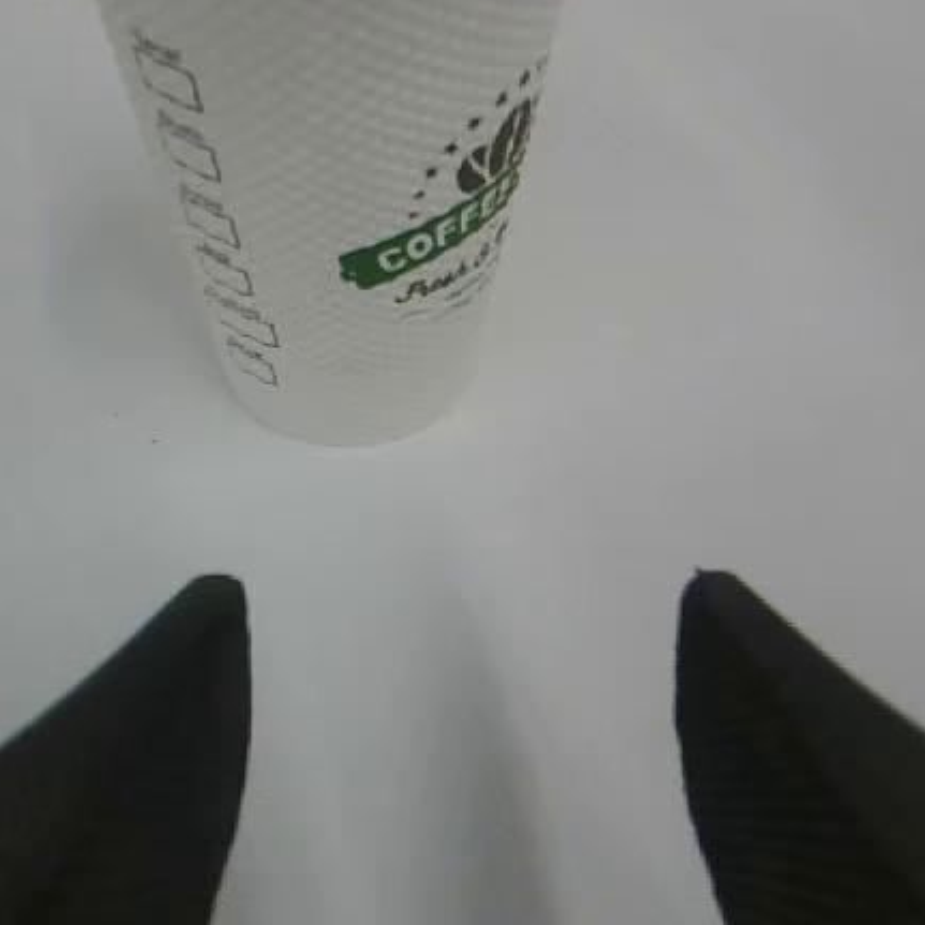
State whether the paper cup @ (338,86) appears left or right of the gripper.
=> Looks like left.
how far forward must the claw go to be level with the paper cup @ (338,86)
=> Close to 4.7 cm.
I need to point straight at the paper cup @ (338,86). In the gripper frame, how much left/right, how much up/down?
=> It's 1.7 cm to the left and 5.8 cm up.
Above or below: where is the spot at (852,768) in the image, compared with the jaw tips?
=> The spot at (852,768) appears below the jaw tips in the image.
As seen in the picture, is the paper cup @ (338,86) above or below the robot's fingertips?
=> In the picture, the paper cup @ (338,86) is above the robot's fingertips.
